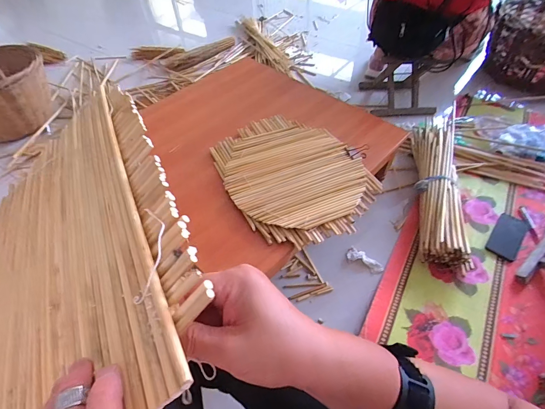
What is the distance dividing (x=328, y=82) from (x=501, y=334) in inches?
45.67

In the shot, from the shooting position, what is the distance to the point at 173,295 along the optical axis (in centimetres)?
19.9

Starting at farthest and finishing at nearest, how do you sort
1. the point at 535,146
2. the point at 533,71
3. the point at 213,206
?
the point at 533,71 → the point at 535,146 → the point at 213,206

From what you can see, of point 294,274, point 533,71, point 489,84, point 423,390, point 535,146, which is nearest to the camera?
point 423,390

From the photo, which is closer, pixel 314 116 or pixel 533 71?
pixel 314 116

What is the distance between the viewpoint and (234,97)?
1044 mm

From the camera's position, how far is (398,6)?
996 millimetres

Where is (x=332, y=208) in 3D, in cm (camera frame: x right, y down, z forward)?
(14.1, 1.0, 73.9)

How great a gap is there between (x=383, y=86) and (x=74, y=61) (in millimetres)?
1588

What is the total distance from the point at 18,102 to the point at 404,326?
1.520 metres

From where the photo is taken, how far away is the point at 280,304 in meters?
0.218

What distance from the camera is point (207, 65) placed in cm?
159.8

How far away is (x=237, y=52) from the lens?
64.94 inches

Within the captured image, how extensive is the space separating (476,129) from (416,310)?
727 mm

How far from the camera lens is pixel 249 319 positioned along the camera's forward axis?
0.202 m

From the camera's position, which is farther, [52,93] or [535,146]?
[52,93]

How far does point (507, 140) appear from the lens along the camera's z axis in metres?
1.043

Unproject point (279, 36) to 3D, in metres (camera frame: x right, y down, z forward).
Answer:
(0.037, -0.923, 1.739)

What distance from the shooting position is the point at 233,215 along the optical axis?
29.89 inches

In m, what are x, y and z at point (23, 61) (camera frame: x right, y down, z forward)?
(-1.122, -0.645, 1.423)

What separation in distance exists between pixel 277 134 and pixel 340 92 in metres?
0.670

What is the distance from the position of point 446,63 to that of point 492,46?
558 mm
